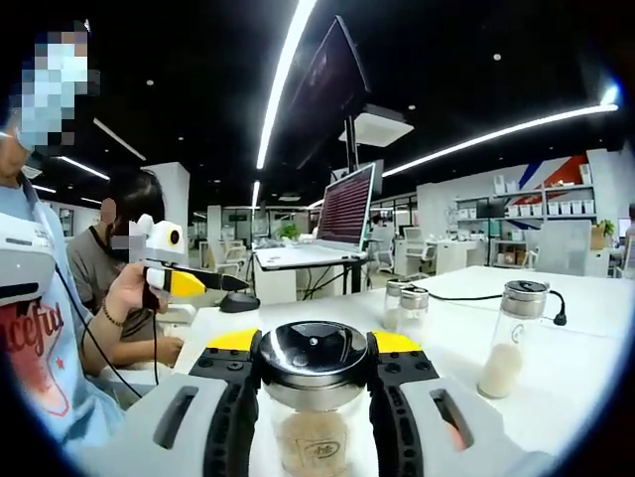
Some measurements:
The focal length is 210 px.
* **the seasoning bottle at column 313, row 393 / the surface at column 380, row 131 distance:** 11.4 feet
* **the surface at column 262, row 110 / the surface at column 279, row 73 distance:** 3.5 feet
* **the shiny metal cap at column 313, row 348 / the surface at column 384, row 106 distance:** 10.5 feet
* **the surface at column 357, row 129 / the surface at column 450, row 204 distance:** 10.9 feet
* **the surface at column 450, row 204/the seasoning bottle at column 313, row 393 farther from lens:** The surface at column 450, row 204
* **depth to the shiny metal cap at column 313, row 348:** 0.3 feet
* **distant one of the surface at column 380, row 131, the surface at column 279, row 73:** The surface at column 380, row 131
* **less depth (the surface at column 357, row 129 vs the surface at column 384, row 106):** The surface at column 384, row 106
